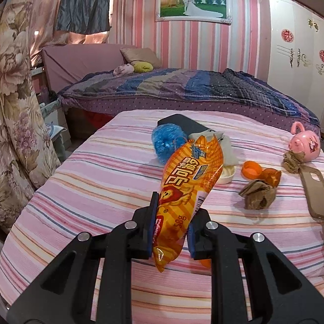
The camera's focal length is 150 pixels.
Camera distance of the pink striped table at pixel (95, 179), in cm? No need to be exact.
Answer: Roughly 24 cm.
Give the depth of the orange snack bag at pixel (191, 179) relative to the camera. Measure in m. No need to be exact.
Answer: Roughly 0.10 m.
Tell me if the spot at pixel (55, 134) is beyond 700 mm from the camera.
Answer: No.
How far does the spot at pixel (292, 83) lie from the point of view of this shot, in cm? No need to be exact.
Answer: Roughly 138 cm.
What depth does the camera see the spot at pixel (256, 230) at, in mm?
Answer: Roughly 161 mm.
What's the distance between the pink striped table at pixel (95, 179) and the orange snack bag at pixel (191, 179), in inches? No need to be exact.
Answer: Roughly 8 in.
